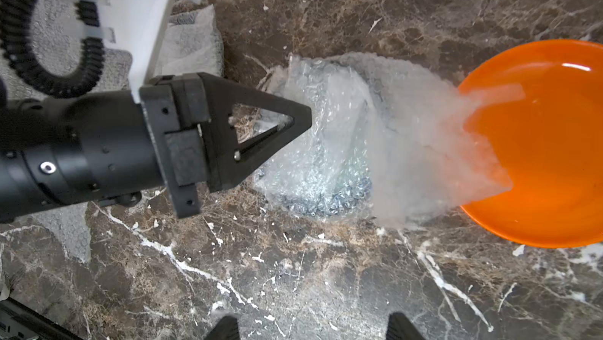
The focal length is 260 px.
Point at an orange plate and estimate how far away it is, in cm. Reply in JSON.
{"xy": [585, 141], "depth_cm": 20.4}
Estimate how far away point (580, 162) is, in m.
0.20
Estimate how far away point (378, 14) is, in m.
0.27
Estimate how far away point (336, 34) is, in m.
0.28
